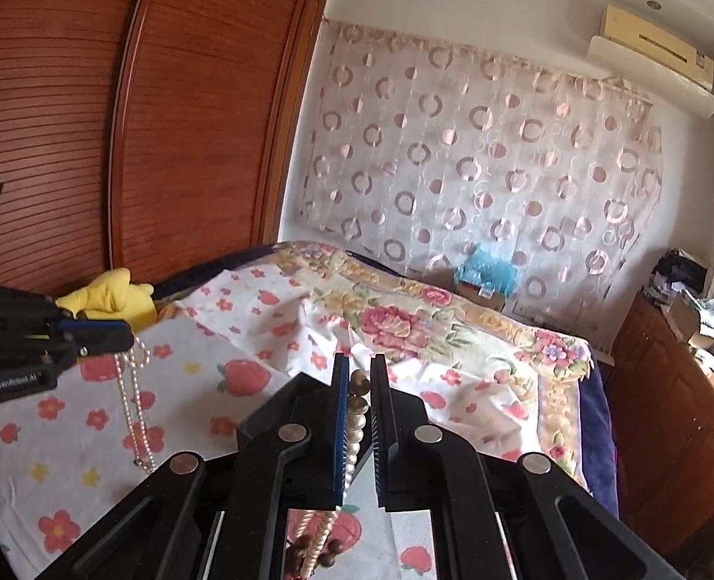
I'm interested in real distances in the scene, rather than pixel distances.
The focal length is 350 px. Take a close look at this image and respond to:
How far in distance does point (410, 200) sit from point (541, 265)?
91.8 centimetres

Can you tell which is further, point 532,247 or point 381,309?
point 532,247

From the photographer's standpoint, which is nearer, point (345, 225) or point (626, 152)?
point (626, 152)

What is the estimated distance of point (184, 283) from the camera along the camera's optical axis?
1055mm

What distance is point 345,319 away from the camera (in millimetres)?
1141

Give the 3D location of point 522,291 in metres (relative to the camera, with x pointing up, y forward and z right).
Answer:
(-0.018, 1.990, 1.025)

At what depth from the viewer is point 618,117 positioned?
1.389 m

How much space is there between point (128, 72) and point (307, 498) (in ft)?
3.377

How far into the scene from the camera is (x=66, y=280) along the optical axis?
29.31 inches

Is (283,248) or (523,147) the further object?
(523,147)

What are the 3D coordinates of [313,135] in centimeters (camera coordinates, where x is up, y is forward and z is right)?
(105.9, 222.7, -30.2)

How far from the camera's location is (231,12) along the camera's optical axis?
81.8 cm

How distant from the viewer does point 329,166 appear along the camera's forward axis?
2264 millimetres

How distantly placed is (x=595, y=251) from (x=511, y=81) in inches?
43.89

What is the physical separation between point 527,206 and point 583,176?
399 mm

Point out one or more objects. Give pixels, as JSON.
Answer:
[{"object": "wooden wardrobe", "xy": [78, 96]}, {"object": "pearl necklace", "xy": [132, 407]}]

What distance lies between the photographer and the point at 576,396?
1001 mm

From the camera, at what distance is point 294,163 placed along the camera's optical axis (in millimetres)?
2352
